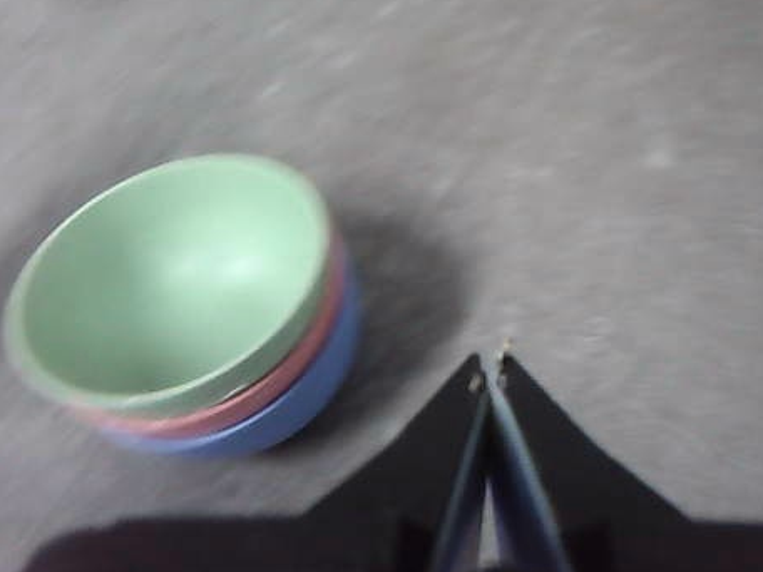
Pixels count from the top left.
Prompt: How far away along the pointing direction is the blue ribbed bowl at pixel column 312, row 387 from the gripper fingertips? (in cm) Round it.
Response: About 21 cm.

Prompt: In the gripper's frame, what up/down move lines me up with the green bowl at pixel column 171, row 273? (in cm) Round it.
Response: Down: 11 cm.

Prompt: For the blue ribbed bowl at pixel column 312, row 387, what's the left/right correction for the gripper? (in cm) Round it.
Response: Left: 9 cm.

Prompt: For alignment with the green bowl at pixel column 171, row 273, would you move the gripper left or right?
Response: Left.

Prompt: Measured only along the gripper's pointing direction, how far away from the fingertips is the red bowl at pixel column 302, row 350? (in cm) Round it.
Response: About 20 cm.

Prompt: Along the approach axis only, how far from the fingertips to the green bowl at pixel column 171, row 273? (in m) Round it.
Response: About 0.28 m.

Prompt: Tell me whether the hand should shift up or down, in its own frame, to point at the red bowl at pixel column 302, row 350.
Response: Down.

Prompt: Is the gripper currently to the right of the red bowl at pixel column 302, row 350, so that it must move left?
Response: Yes.

